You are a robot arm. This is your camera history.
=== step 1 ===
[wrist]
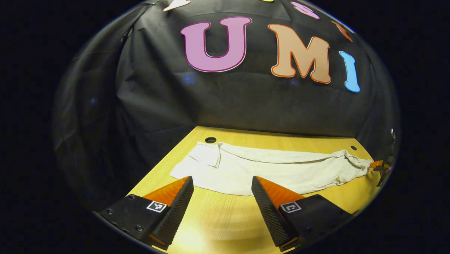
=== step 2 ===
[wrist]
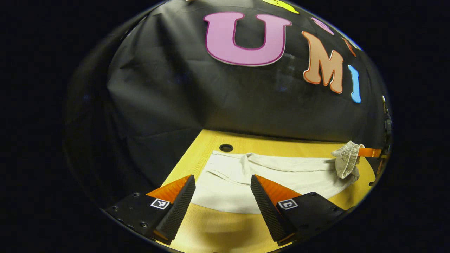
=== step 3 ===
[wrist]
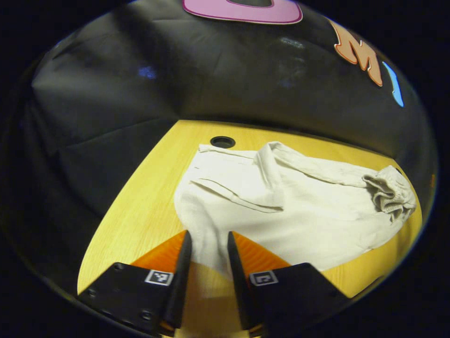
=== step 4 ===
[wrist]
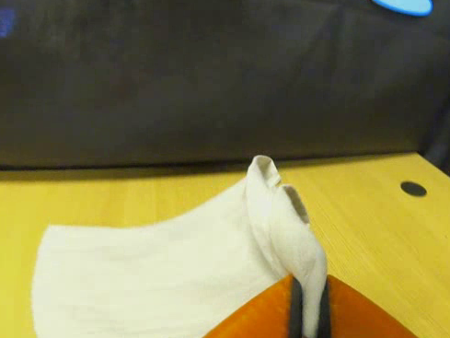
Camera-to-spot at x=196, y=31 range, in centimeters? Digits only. 31.5
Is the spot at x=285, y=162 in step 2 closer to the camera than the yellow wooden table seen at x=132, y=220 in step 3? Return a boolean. False
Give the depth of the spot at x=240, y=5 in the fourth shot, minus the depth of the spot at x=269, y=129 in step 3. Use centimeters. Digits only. -9.9
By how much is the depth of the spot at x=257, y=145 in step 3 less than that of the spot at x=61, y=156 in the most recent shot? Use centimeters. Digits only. 7.2
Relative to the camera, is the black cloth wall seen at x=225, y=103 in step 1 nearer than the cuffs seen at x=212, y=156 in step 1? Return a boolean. False
